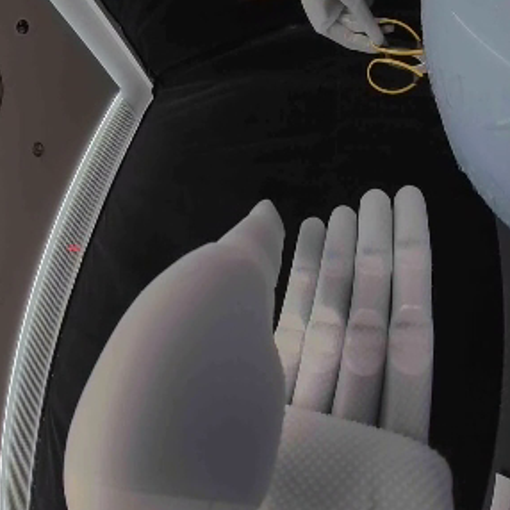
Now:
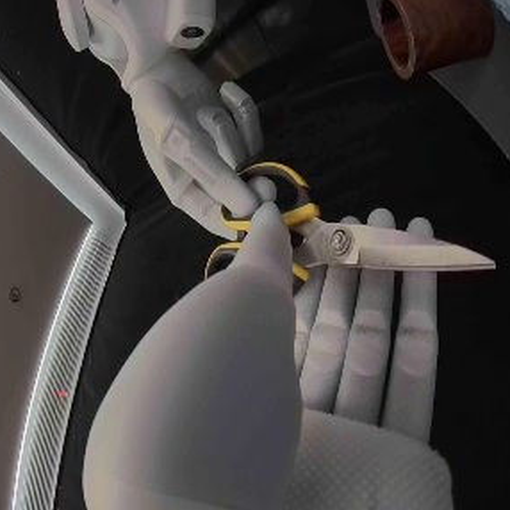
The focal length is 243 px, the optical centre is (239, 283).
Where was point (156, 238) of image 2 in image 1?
[184, 119]
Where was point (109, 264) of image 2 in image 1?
[132, 133]
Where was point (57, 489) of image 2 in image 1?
[59, 337]
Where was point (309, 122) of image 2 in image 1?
[352, 64]
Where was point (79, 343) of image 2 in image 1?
[95, 202]
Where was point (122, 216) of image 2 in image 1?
[149, 89]
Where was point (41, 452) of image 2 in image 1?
[49, 301]
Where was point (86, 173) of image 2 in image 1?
[121, 41]
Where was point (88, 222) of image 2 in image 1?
[116, 88]
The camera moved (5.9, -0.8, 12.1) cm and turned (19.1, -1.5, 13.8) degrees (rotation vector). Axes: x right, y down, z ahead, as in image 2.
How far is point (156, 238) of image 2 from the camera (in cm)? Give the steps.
In image 1: (184, 119)
Lens distortion: too large to triangulate
Estimated depth: about 116.7 cm
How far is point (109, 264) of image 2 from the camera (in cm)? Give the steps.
In image 1: (132, 133)
Lens distortion: too large to triangulate
Estimated depth: about 132.6 cm
